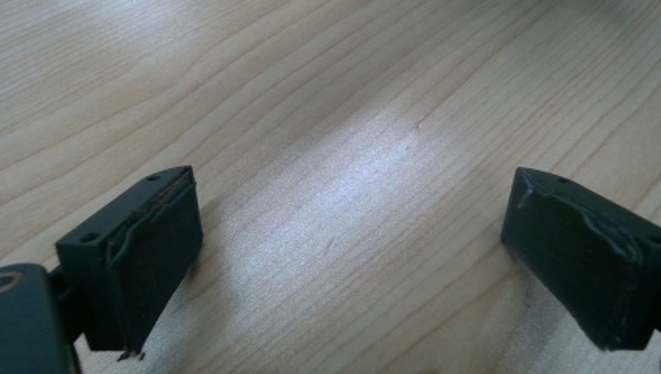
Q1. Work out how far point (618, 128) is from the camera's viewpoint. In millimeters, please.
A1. Somewhere near 117 mm.

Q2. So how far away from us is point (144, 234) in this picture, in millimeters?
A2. Point (144, 234) sits about 66 mm away.

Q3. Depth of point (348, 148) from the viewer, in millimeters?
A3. Roughly 112 mm.

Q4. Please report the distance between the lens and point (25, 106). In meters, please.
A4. I'd estimate 0.12 m.

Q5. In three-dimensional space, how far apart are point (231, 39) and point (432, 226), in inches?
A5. The distance is about 4 in.

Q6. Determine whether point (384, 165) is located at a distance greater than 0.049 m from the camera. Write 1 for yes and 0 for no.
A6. 1

